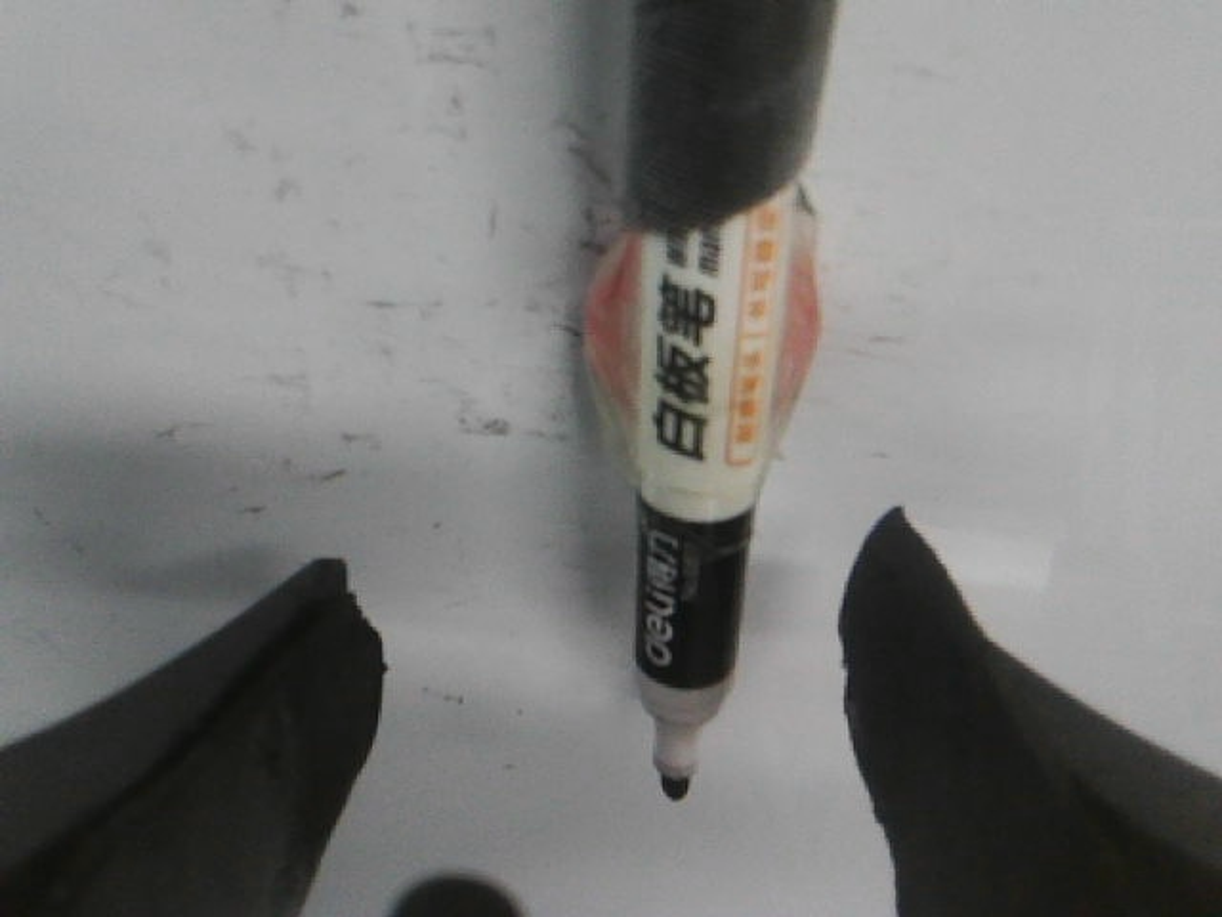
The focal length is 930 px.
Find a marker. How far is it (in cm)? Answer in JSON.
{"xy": [701, 310], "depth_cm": 9.7}
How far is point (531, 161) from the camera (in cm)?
11.8
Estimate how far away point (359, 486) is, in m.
0.146
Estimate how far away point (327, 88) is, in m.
0.115
